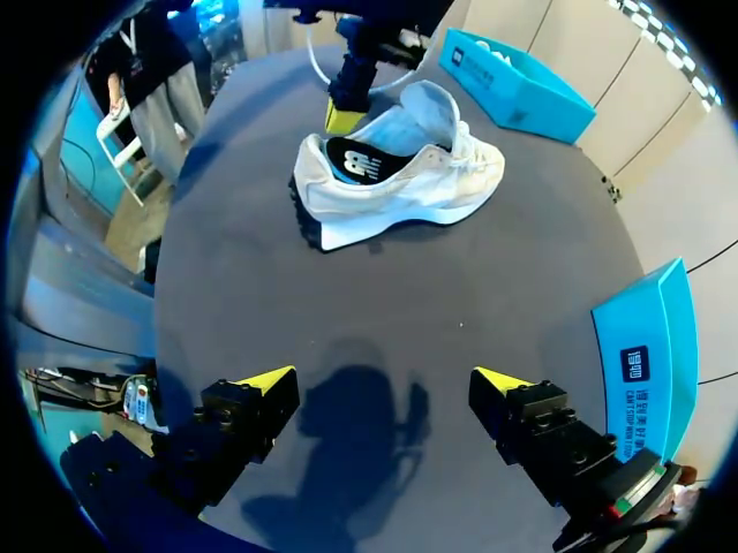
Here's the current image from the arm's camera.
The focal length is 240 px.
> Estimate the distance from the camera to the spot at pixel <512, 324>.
268 millimeters or so.
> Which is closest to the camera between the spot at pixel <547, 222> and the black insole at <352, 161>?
I'd say the black insole at <352, 161>.
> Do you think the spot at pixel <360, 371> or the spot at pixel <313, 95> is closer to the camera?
The spot at pixel <360, 371>, it seems.
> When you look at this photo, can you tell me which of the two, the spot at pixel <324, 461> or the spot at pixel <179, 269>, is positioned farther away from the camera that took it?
It would be the spot at pixel <179, 269>.
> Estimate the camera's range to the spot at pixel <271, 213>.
That's 281 millimeters.
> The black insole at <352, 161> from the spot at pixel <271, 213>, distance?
Approximately 141 millimeters.
